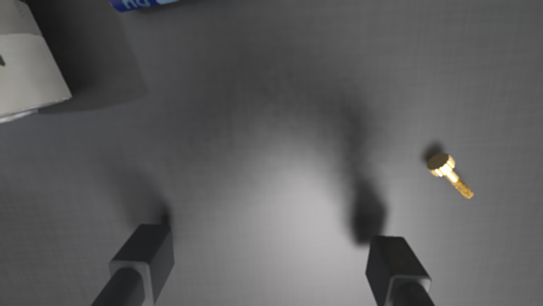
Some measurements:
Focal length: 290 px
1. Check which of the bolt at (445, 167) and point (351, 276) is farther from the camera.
point (351, 276)
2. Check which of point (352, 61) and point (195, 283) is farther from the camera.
point (195, 283)
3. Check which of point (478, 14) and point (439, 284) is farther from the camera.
point (439, 284)
